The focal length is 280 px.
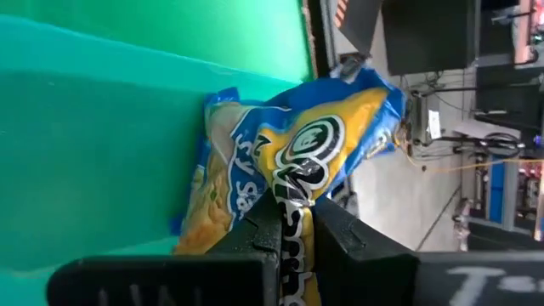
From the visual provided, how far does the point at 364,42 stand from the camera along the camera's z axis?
78.46 inches

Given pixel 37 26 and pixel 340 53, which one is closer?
pixel 37 26

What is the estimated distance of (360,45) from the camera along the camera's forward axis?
196.9 cm

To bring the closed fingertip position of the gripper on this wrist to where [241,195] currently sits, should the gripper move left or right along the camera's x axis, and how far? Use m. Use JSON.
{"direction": "left", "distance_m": 0.023}

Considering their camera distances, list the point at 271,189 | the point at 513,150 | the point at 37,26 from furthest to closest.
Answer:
the point at 513,150
the point at 37,26
the point at 271,189

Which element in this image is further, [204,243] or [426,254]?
[204,243]

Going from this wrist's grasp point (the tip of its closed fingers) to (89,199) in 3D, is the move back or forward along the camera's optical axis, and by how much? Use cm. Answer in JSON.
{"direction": "forward", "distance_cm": 5.7}

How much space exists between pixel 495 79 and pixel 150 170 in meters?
3.31

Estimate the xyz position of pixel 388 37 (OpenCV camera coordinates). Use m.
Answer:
(0.916, -0.903, 2.164)

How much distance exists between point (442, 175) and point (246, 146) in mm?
4242

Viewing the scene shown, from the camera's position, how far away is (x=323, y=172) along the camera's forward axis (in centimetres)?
8.8

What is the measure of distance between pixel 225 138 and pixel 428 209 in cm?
388.5

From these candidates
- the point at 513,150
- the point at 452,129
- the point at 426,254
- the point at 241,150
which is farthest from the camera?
the point at 452,129

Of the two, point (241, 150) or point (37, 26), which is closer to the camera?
point (241, 150)

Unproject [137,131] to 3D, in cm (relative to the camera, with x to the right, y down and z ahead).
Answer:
(-8.8, -1.4, 18.2)

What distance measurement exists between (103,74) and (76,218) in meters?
0.09

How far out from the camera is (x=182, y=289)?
0.04m

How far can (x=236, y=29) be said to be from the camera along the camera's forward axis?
233 millimetres

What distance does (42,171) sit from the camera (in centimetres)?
14.9

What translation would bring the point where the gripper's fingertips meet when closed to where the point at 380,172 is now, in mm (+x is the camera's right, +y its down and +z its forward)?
(919, 149, 2269)

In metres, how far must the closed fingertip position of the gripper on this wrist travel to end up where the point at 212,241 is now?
0.04

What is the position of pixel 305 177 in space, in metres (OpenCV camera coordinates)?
(0.011, 0.007, 0.088)

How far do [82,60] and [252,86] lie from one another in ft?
0.42

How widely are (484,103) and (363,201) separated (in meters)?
1.77

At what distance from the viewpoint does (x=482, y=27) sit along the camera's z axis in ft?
7.19

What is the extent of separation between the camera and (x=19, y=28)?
140 millimetres

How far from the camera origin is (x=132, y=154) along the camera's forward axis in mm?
181
